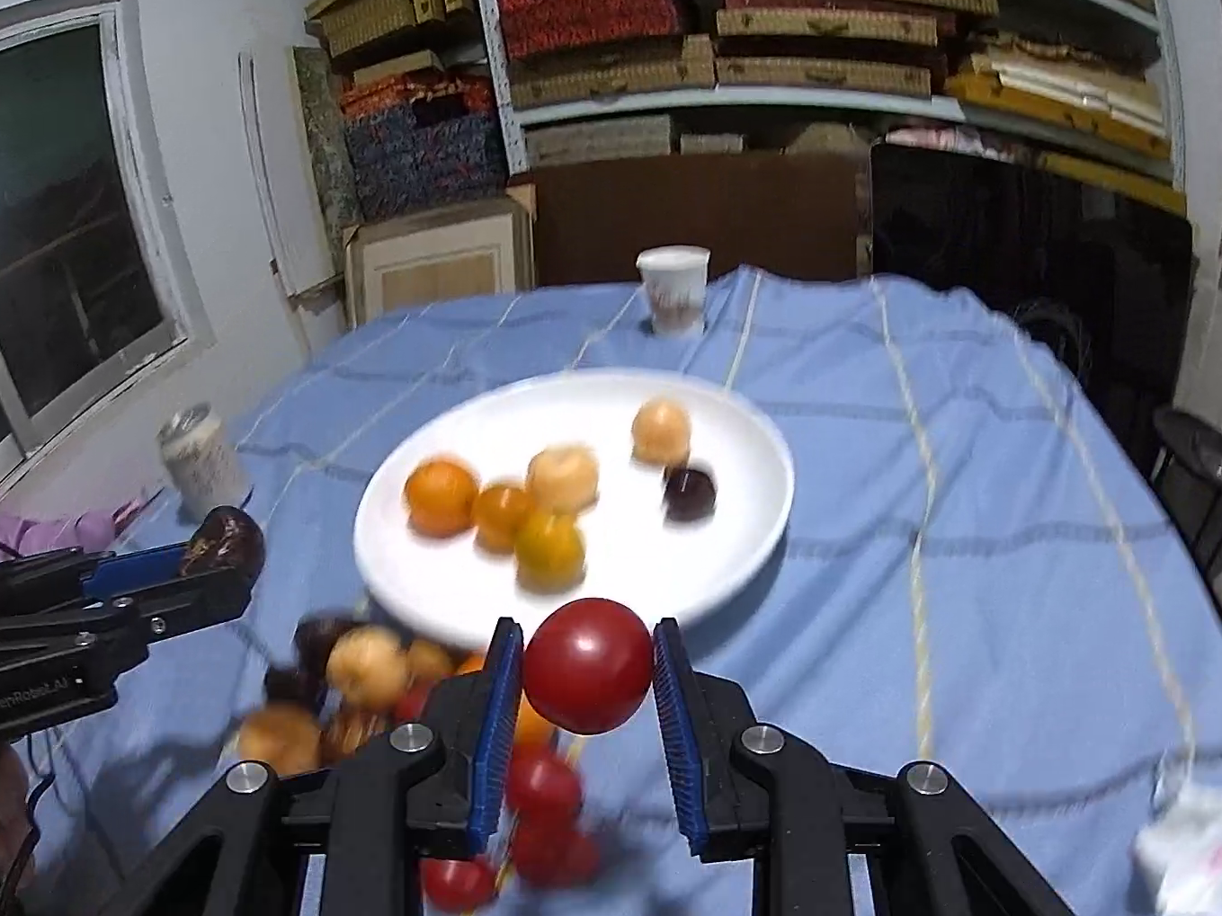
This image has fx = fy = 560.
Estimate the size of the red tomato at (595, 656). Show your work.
Actual size ≈ 3.0 cm
Edges: (552, 721), (627, 609)
Size in pixels = sqrt((627 - 552)^2 + (721 - 609)^2) = 135 px
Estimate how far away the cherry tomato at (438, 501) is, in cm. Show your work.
Actual size ≈ 4.6 cm
Edges: (431, 535), (447, 459)
Size in pixels = sqrt((447 - 431)^2 + (535 - 459)^2) = 78 px
Distance from the camera = focal length * actual size / size in pixels = 560 * 4.6 / 78 = 33.0 cm
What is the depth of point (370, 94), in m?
1.312
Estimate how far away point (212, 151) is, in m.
1.019
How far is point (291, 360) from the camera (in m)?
1.472
